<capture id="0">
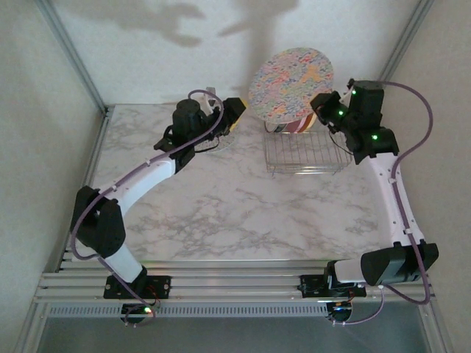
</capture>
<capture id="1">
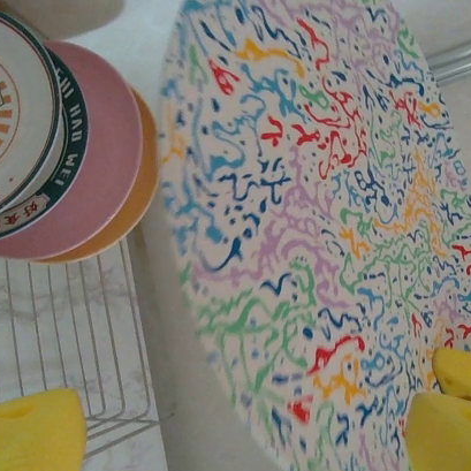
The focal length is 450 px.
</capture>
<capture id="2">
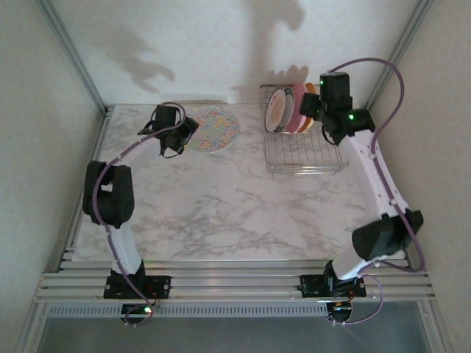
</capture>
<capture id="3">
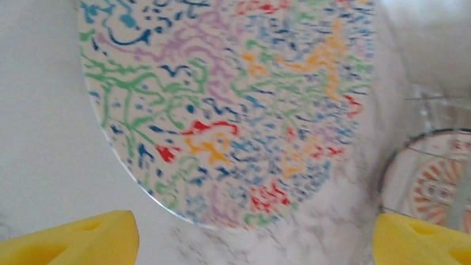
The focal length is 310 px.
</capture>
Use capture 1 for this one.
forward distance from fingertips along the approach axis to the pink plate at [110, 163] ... 29.3 centimetres
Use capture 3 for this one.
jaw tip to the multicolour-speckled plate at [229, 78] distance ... 12.2 centimetres
